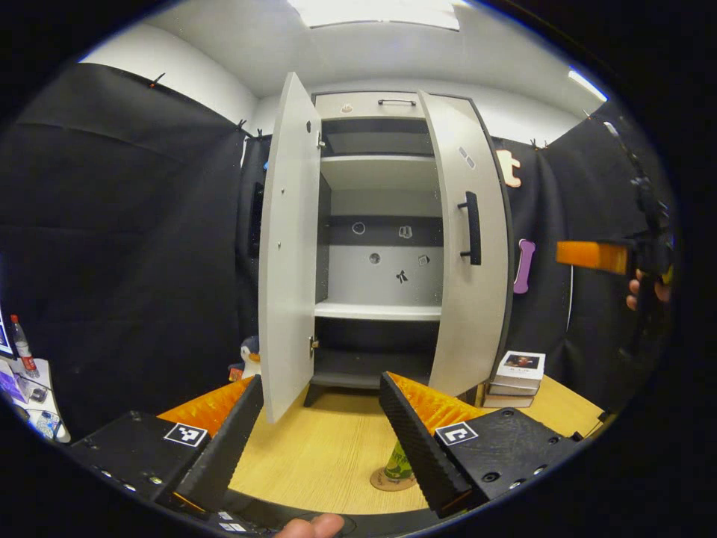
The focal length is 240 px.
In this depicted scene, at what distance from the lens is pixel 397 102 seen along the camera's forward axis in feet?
1.757

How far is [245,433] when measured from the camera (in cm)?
8.8

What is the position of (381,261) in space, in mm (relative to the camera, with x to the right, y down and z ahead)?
(76, -29, 789)

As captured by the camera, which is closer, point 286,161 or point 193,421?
point 193,421

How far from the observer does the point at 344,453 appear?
1.171ft

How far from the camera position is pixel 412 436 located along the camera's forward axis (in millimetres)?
83

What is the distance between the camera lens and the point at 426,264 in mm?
781

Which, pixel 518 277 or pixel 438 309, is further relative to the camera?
pixel 518 277

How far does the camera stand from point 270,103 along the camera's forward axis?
1836mm

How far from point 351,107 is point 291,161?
0.389m

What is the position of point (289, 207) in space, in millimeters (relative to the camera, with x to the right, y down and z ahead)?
(-110, -115, 364)

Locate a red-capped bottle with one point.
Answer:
(22, 345)

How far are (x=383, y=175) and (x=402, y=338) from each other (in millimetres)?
585

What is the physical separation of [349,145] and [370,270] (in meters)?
0.490

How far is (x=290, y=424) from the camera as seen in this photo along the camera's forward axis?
0.443 metres

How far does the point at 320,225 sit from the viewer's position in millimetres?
631

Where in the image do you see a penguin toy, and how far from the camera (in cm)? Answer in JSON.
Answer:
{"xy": [249, 357], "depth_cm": 60.0}

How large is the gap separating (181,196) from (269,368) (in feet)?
2.921

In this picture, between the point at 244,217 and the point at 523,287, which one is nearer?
the point at 523,287

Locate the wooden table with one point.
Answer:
(323,456)
